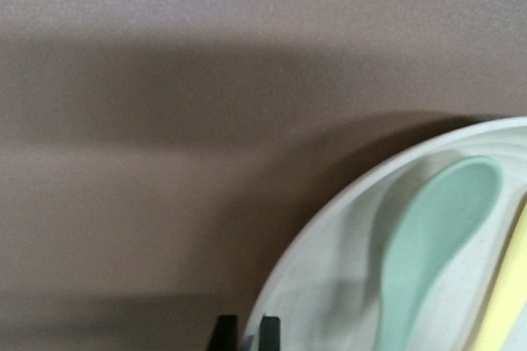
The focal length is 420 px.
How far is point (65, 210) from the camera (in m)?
0.139
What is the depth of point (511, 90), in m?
0.163
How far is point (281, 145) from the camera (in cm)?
15.0
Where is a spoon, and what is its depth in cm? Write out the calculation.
Position in the image: (448, 210)
Edges: (377, 332), (479, 156)
Span in the image = sqrt((479 - 377)^2 + (332 - 156)^2) = 203 px
Real span ≈ 8.2 cm
Depth = focal length * real span / span in the image = 420 * 8.2 / 203 = 17.0 cm
